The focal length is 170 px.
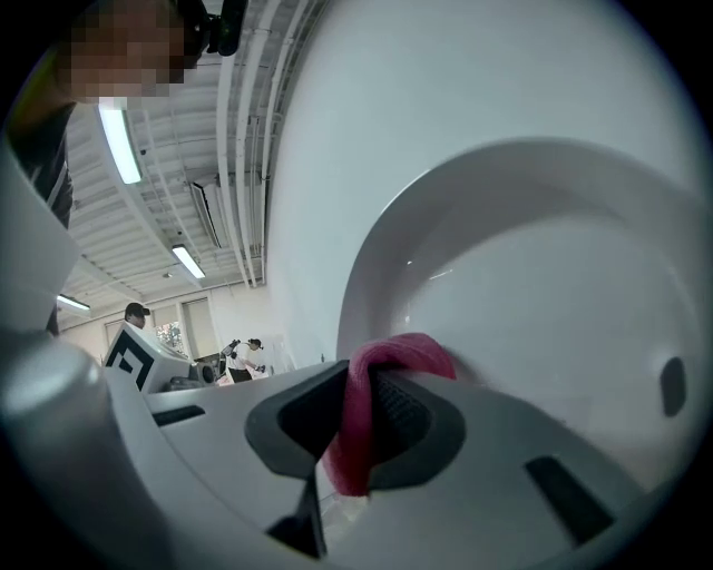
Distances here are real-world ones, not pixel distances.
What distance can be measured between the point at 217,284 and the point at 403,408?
465.1 centimetres

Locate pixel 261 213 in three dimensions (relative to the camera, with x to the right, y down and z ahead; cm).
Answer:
(-125.0, -89.4, 191.0)

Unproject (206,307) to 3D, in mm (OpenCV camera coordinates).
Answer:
(-3586, 616, 3164)

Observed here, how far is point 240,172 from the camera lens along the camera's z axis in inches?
49.63

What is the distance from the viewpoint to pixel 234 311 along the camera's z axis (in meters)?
3.239

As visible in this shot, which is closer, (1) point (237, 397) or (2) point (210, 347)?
(1) point (237, 397)

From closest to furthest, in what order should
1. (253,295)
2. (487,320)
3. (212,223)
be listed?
(487,320) → (212,223) → (253,295)

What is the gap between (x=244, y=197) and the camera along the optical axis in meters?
1.603

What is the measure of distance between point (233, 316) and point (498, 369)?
426.3cm

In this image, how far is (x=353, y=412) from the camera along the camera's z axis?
86 mm

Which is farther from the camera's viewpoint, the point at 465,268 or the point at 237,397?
the point at 465,268

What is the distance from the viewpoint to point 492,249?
0.129 m

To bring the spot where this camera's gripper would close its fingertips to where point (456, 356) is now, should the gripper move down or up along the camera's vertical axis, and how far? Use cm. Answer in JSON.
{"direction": "down", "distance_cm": 3.0}

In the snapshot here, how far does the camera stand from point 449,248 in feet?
0.518

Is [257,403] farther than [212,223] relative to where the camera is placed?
No

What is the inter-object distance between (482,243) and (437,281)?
0.061 metres

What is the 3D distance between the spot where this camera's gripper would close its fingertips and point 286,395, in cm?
5.1

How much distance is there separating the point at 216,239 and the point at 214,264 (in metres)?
0.868

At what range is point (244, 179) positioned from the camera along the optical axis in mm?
1384

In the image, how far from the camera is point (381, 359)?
0.324 ft

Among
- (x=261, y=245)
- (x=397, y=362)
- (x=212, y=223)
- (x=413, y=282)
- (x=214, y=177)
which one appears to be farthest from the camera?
(x=261, y=245)

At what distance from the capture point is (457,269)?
15.6cm

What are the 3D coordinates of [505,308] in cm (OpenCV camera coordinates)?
(13.3, 2.4, 12.1)

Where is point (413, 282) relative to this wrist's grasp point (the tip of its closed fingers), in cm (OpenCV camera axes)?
(7.3, -5.3, 8.5)

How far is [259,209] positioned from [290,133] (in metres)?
1.325

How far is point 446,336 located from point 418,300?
53 mm

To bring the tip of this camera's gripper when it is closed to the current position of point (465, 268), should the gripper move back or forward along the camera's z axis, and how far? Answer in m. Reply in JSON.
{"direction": "forward", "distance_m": 0.043}
